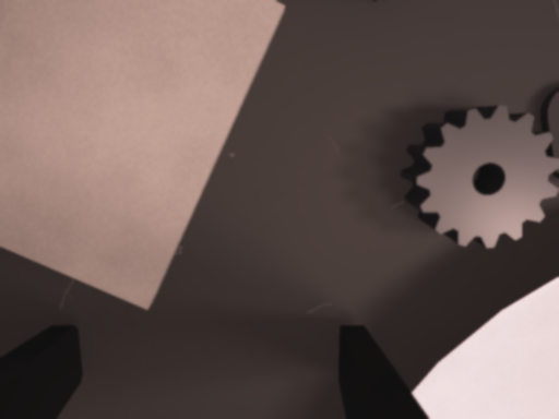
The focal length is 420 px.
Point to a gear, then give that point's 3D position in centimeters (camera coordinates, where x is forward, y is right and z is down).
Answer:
(496, 180), at (10.5, 5.3, -0.7)

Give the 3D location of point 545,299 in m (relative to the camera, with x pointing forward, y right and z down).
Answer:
(0.102, 0.064, 0.022)

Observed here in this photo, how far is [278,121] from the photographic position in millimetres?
111

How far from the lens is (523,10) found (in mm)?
106

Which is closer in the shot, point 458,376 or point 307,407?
point 458,376

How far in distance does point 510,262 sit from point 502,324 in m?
0.024

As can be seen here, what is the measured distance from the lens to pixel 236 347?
12.4cm

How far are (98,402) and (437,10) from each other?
0.144 metres

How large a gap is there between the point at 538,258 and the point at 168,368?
0.111 meters

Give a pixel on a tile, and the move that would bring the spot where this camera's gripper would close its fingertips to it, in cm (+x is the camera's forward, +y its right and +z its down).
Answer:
(118,127), offset (-1.5, -2.0, -6.1)

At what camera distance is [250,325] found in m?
0.123

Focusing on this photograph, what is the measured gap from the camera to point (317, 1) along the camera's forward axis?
105mm

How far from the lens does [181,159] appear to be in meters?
0.108

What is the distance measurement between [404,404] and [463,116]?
0.065m

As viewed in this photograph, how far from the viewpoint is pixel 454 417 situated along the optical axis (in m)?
0.113

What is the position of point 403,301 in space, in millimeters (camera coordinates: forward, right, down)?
(121, 35, 26)

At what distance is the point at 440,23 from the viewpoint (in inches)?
4.18
